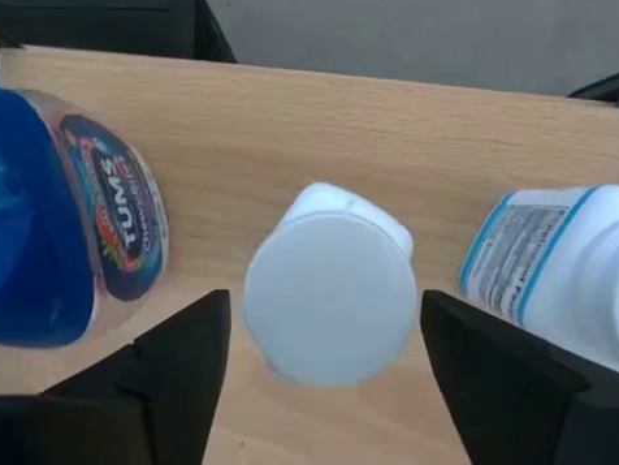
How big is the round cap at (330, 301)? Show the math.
Physical span ≈ 3.7 cm
Endpoints: (330, 211), (330, 384)
Span in pixels = 384 - 211 = 173 px
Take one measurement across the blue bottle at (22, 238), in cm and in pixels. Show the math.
Physical span ≈ 6.4 cm
Endpoints: (22, 93), (22, 345)
Span in pixels = 345 - 93 = 252 px
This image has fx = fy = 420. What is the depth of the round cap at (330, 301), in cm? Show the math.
Distance from the camera = focal length * physical span / span in pixels = 420 * 3.7 / 173 = 9.0 cm
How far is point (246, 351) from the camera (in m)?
0.18
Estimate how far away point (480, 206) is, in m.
0.18
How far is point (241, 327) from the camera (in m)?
0.18
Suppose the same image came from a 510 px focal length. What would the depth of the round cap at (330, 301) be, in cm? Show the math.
Distance from the camera = focal length * physical span / span in pixels = 510 * 3.7 / 173 = 10.9 cm
